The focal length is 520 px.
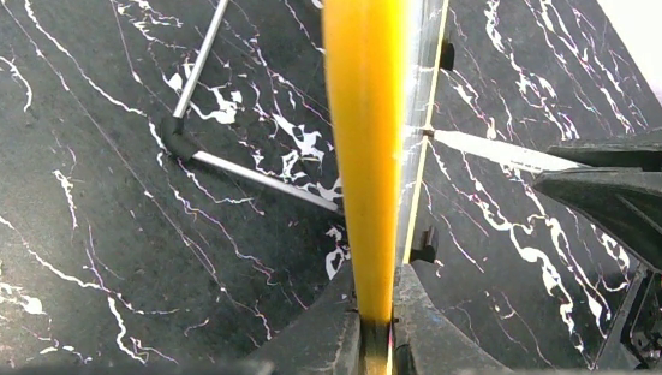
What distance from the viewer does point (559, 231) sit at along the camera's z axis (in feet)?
1.40

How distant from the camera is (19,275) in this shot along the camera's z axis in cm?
22.5

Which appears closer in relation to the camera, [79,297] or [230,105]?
[79,297]

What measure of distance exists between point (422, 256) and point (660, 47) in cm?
50.2

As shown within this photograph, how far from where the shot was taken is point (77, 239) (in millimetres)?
240

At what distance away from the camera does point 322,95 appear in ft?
1.11

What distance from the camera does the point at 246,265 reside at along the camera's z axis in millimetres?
276

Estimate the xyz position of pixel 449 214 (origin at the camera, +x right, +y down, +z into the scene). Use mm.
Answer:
(85, 19, 364)

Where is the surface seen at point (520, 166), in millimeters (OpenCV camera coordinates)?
(92, -10, 243)

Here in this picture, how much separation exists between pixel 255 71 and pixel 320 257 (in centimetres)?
11.7

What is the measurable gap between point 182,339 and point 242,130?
11.8cm

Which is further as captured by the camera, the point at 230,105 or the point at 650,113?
the point at 650,113

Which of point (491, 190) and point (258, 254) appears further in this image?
point (491, 190)

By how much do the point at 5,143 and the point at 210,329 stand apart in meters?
0.12

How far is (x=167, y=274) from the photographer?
0.25m

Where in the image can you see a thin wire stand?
[203,54]

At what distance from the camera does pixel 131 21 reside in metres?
0.29

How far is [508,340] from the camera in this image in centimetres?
35.5
